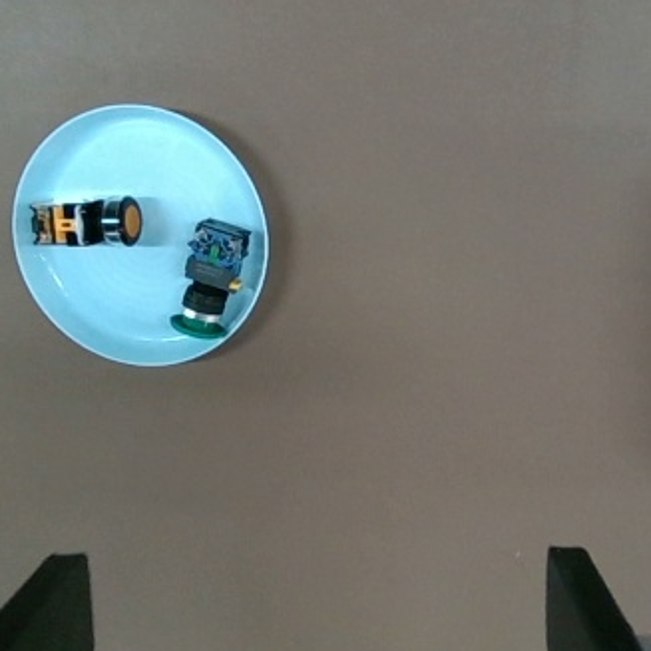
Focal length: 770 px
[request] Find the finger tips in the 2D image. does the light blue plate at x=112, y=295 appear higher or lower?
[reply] In the 2D image, the light blue plate at x=112, y=295 appears higher than the finger tips.
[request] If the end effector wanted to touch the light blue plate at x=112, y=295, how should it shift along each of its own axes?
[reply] 18.0 cm left, 1.1 cm up and 40.0 cm forward to get there.
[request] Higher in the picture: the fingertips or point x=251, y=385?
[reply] In the picture, point x=251, y=385 appears higher than the fingertips.
